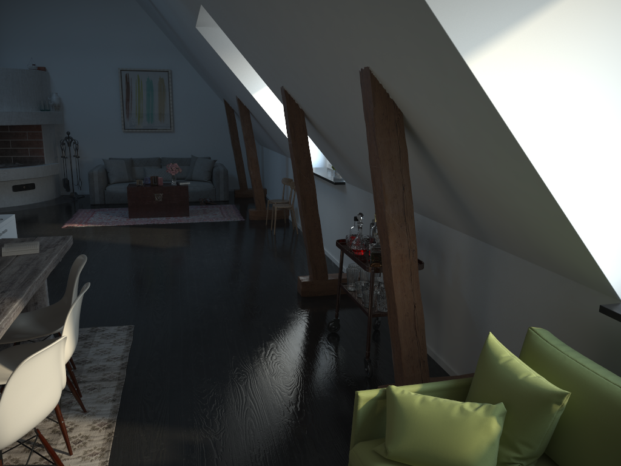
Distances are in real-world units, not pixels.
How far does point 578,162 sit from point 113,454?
2466 mm

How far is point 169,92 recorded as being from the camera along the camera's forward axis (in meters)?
10.5

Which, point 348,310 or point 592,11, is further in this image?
point 348,310

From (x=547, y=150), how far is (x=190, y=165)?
892 centimetres

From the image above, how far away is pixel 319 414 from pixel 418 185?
148 cm

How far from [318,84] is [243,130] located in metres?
4.67

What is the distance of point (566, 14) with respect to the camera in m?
1.78

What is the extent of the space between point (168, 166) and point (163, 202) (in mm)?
583

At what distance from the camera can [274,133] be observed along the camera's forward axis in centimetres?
748

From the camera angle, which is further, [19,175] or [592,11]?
[19,175]

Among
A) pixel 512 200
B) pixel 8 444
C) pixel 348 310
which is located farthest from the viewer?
pixel 348 310

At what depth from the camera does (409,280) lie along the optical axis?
2.78 metres

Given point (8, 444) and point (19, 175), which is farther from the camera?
point (19, 175)

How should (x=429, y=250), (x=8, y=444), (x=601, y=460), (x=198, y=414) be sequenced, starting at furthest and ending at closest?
(x=429, y=250) > (x=198, y=414) > (x=8, y=444) > (x=601, y=460)

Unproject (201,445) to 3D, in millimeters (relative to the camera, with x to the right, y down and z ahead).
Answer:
(-555, 1080, 2741)

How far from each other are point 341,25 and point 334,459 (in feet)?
6.72

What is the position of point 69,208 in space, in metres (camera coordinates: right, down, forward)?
(-4.09, -0.42, 9.12)

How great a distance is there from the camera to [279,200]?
784 cm

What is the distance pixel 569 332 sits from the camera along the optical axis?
2404 millimetres

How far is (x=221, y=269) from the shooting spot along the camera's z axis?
5.76 meters

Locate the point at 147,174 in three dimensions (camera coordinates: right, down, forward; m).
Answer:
(-3.02, -1.09, 9.98)

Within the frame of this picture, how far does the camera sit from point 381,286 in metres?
3.66

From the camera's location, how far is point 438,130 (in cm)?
236
